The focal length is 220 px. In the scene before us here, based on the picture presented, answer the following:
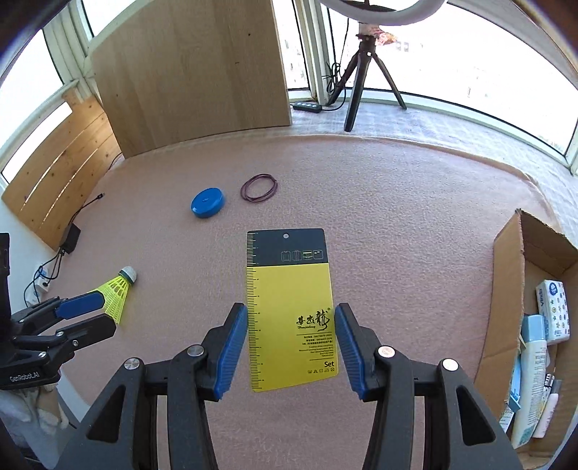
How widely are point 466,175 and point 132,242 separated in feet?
1.830

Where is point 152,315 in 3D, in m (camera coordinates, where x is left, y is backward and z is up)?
(0.170, -0.230, -0.080)

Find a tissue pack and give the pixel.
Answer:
[553,311]

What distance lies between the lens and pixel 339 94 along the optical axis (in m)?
0.385

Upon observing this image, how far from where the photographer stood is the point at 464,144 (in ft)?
0.990

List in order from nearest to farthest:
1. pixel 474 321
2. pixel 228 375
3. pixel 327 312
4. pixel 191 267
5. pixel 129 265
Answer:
1. pixel 228 375
2. pixel 327 312
3. pixel 474 321
4. pixel 191 267
5. pixel 129 265

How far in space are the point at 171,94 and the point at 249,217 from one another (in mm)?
391

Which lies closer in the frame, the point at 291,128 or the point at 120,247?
the point at 120,247

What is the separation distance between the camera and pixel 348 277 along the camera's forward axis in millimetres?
215

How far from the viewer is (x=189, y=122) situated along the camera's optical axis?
0.416 m

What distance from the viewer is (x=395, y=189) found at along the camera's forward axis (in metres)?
0.262

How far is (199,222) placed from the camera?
0.293 metres

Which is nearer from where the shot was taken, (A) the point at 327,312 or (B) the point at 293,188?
(A) the point at 327,312

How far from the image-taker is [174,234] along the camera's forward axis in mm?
292

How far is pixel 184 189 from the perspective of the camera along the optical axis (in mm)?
345

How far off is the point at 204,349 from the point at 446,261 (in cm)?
24.0

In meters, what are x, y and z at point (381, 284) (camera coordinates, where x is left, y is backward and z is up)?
(-0.089, -0.205, -0.033)

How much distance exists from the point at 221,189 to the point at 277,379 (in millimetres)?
285
